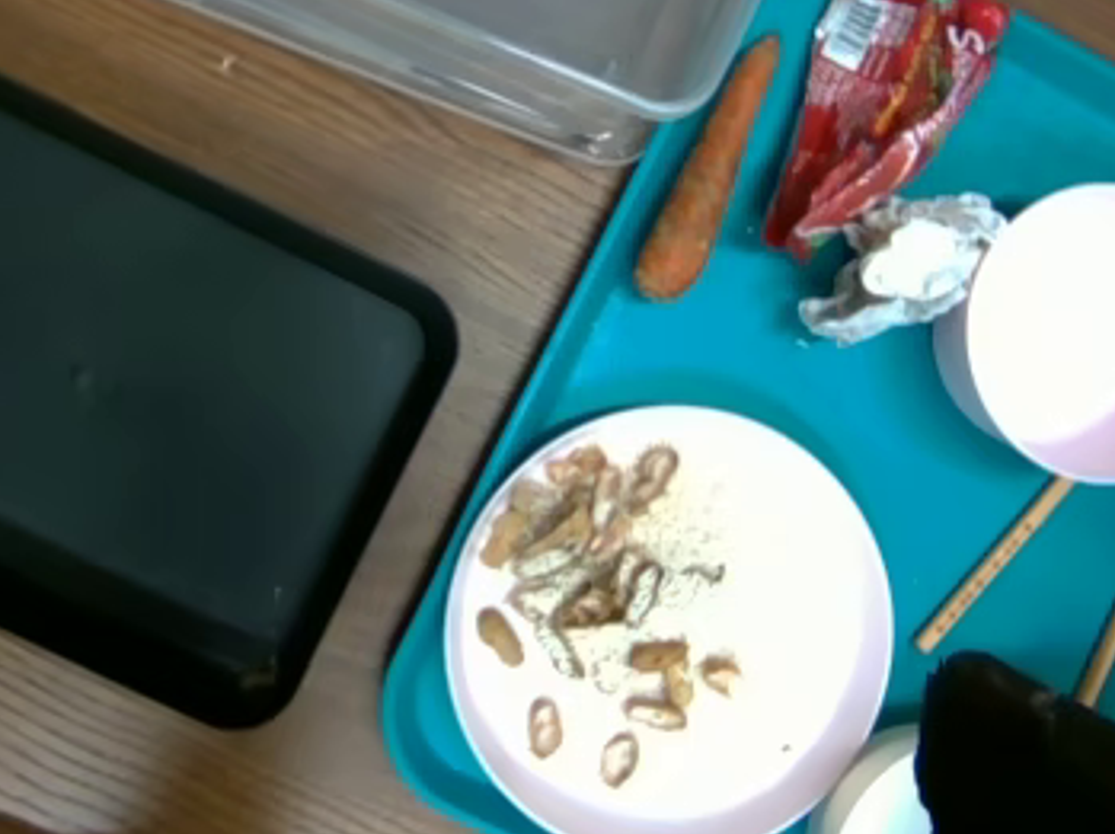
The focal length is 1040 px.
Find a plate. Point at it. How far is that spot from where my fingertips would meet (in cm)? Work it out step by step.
Where the fingertips would meet: pixel (420, 692), depth: about 9.5 cm
Plate: pixel (736, 774), depth: about 43.7 cm
Forward = object depth - fingertip depth = 43.7 - 9.5 = 34.2 cm
Right of the fingertips: about 13.0 cm
Down from the fingertips: about 15.6 cm
Straight-line distance = sqrt(forward^2 + right^2 + down^2) = sqrt(34.2^2 + 13.0^2 + 15.6^2) = 39.8 cm
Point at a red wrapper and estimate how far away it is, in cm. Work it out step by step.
Location: (908, 36)
Edge pixels: (805, 91), (941, 146)
Size in pixels = sqrt((941 - 805)^2 + (146 - 91)^2) = 147 px
Physical size: about 5.9 cm
Depth = focal length * physical size / size in pixels = 1040 * 5.9 / 147 = 41.7 cm
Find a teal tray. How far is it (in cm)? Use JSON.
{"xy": [1071, 126], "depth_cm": 46.1}
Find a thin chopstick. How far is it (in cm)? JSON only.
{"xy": [979, 579], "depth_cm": 44.8}
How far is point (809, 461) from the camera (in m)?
0.43
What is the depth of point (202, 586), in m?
0.43
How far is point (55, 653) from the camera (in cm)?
41.6
